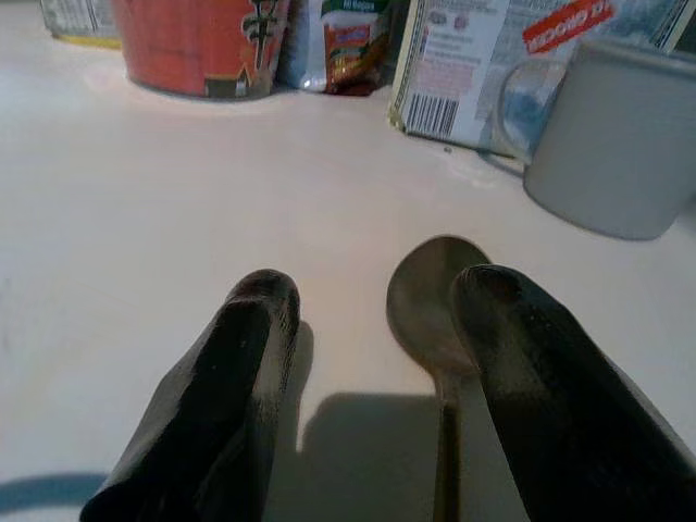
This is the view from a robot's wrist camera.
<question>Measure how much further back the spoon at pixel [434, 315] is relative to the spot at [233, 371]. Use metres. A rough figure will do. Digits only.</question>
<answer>0.07</answer>
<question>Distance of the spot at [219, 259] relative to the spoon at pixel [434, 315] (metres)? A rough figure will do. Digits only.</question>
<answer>0.08</answer>
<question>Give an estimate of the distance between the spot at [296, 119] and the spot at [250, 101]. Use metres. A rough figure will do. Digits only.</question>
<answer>0.04</answer>
